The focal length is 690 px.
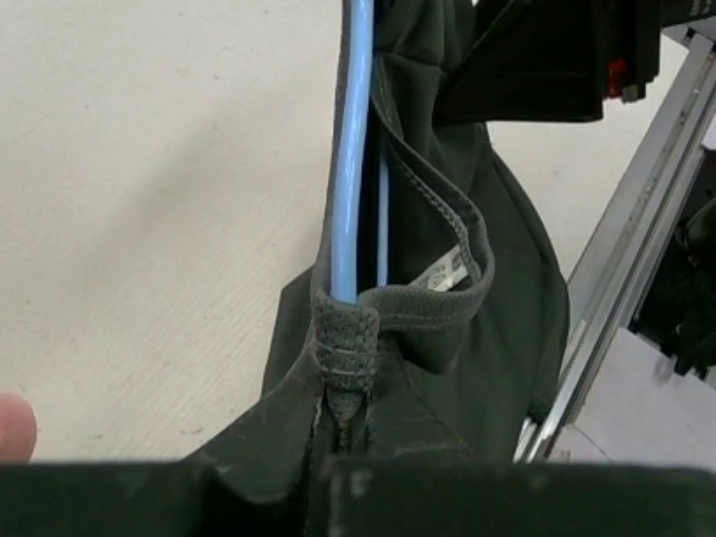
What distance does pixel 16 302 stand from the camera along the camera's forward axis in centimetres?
44.3

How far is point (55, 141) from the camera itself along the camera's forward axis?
1.623ft

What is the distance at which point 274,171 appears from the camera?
0.516 metres

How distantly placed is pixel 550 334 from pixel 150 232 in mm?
288

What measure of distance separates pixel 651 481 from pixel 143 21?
1.929 feet

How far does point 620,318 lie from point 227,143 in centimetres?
32.3

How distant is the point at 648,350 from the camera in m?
0.506

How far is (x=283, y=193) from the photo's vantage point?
0.509 metres

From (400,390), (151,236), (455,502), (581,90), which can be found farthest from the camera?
(151,236)

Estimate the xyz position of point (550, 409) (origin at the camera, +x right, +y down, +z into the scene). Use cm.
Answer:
(13.4, 9.8, 47.4)

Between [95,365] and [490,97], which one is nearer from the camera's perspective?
[490,97]

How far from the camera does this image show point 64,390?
0.426 metres

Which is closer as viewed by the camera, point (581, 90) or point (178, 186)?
point (581, 90)

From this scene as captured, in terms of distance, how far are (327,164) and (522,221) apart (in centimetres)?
15.2

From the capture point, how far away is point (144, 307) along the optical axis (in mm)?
456

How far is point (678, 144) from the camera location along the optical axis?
0.602m

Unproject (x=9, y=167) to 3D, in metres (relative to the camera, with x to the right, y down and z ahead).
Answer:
(-0.239, -0.069, 0.480)

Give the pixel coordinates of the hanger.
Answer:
[346, 237]
